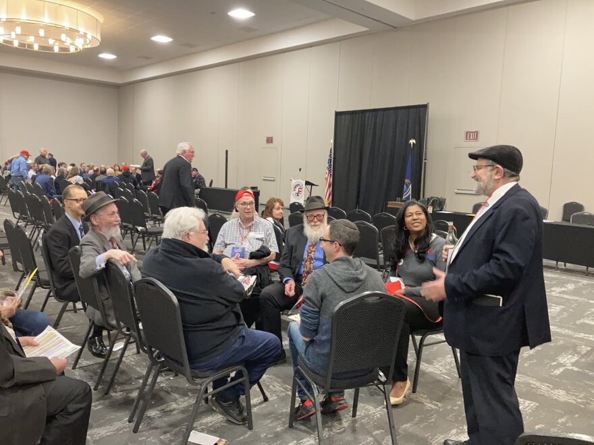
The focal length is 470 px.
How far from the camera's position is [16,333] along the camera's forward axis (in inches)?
109

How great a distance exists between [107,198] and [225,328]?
55.1 inches

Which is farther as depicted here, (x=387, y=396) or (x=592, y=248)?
(x=592, y=248)

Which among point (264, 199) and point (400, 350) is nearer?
point (400, 350)

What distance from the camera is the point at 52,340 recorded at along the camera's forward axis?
7.48 feet

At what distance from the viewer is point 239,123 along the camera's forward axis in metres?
14.9

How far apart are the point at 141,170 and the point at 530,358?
13.3 metres

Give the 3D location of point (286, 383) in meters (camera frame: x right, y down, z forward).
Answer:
(-0.07, 1.05, 3.07)

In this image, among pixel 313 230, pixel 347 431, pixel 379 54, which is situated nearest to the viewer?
pixel 347 431

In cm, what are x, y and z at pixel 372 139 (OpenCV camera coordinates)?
(173, -192, 1089)

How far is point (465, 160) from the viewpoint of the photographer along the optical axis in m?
9.68

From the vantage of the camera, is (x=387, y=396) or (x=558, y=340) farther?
(x=558, y=340)

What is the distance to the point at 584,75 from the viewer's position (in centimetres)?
811

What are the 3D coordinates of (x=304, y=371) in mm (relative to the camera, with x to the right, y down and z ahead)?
(35, 744, 2352)

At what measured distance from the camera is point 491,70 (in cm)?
923

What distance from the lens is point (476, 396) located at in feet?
7.00

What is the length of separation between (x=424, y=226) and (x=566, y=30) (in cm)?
715

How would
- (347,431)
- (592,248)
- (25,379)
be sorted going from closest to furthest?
(25,379)
(347,431)
(592,248)

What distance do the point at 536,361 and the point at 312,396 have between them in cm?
208

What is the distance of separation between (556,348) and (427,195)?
685cm

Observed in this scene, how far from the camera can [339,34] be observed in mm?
11422

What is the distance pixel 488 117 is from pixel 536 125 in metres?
0.93

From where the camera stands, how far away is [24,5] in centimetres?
1072
